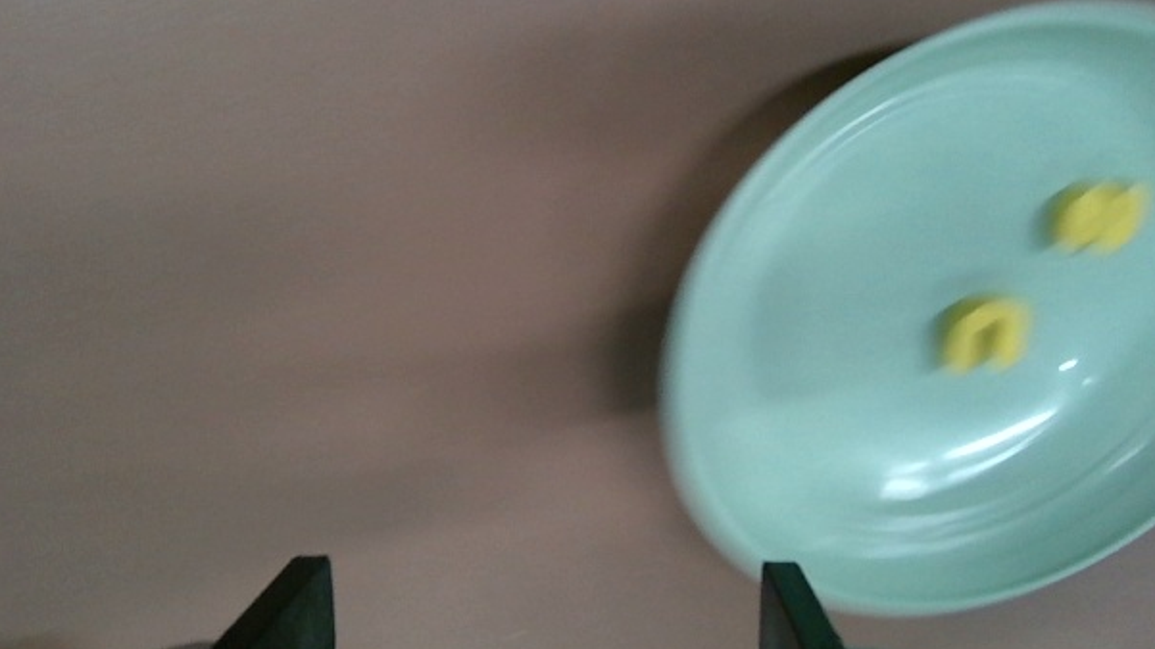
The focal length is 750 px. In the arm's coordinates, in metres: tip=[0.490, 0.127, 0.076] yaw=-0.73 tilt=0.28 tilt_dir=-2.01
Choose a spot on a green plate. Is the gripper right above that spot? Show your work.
Green plate: at (925, 486)
Spot straight below the gripper: (544, 400)
Error right in the image ~ 0.132 m
Error up in the image ~ -0.041 m
Image right, in the arm's axes = (cos(yaw), sin(yaw)) = (cos(-0.73), sin(-0.73)) = (0.745, -0.667)
Image up, in the arm's axes = (-sin(yaw), cos(yaw)) = (0.667, 0.745)
Move = error right * image right + error up * image up = 0.132 * (0.745, -0.667) + (-0.041) * (0.667, 0.745) = (0.071, -0.119) m
Goal = tip + move = (0.490, 0.127) + (0.071, -0.119) = (0.561, 0.008) m
Length of the move = sqrt(0.071**2 + (-0.119)**2) = 0.139 m
Lined up (within 0.02 m)? 0.139 >= 0.02, so no
